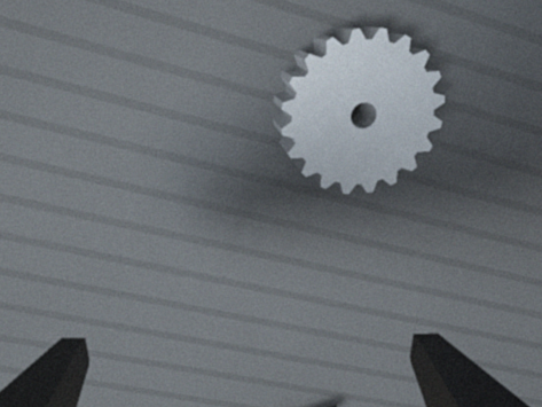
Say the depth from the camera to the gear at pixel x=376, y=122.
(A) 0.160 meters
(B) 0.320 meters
(A)
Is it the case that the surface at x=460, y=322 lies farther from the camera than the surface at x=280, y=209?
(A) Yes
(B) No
(A)
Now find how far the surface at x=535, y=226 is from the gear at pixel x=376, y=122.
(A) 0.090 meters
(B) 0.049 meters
(A)
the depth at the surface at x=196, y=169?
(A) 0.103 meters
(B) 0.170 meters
(B)
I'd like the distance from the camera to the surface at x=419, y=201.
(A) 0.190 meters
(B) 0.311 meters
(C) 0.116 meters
(A)
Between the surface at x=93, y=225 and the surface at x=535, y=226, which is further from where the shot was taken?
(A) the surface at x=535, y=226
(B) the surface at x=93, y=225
(A)
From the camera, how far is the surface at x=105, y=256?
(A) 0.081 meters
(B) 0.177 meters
(B)
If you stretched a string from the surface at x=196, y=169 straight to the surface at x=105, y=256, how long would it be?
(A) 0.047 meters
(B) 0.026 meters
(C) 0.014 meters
(A)
